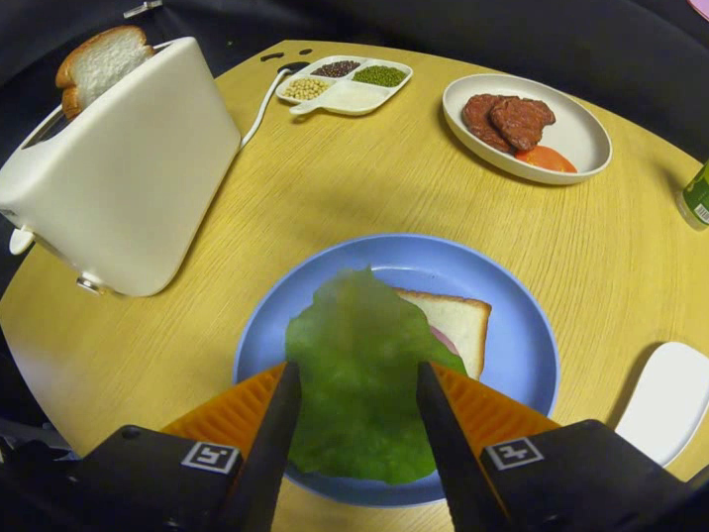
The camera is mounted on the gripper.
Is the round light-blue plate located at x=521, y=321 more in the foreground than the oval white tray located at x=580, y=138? Yes.
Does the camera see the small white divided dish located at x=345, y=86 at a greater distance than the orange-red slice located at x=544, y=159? Yes.
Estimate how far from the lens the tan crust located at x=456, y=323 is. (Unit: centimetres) About 19.1 cm.
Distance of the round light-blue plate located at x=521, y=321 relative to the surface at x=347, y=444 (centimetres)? About 13.6 cm.
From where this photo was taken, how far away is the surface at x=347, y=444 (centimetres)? About 14.2 cm.
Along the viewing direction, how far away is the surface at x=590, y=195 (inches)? About 10.2 in.
